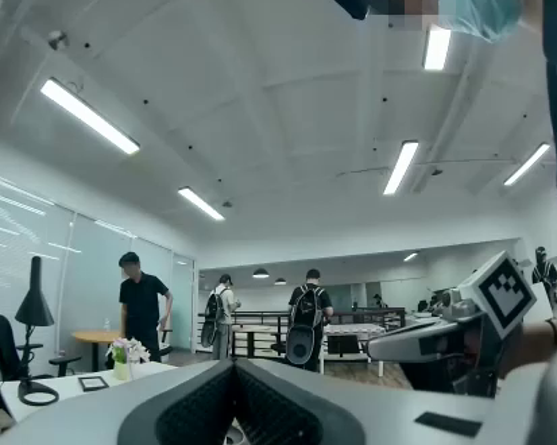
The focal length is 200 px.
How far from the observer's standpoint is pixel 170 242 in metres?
3.943

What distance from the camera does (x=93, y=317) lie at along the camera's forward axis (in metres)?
1.835

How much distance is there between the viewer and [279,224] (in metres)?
4.903

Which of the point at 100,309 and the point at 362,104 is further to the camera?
the point at 362,104

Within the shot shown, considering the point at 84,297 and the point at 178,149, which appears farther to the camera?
the point at 178,149

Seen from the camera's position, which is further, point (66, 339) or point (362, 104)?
point (362, 104)

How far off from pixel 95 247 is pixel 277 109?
131.15 inches

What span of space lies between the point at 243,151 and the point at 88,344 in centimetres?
391.1

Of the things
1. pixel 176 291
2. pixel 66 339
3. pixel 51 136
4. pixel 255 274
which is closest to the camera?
pixel 66 339

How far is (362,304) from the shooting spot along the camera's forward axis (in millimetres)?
6779

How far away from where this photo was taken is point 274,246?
468.4 centimetres

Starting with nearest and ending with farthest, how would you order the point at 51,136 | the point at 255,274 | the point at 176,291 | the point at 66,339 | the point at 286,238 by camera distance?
the point at 66,339
the point at 51,136
the point at 176,291
the point at 286,238
the point at 255,274

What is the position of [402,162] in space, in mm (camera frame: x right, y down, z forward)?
(1619, -801, 2588)

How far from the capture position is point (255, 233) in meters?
4.890

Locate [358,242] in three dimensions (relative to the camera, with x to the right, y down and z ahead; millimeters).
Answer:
(1726, 387, 4434)

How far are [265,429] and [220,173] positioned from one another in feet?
13.681

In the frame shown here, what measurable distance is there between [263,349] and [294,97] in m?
4.596

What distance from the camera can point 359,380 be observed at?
238.1 cm

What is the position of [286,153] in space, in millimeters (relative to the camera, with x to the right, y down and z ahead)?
(167, -1246, 3707)

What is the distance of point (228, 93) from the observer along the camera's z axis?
2.519 metres

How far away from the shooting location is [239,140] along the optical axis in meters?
3.297

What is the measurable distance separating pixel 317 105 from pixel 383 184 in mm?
2668

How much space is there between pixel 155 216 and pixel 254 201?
2.309 metres
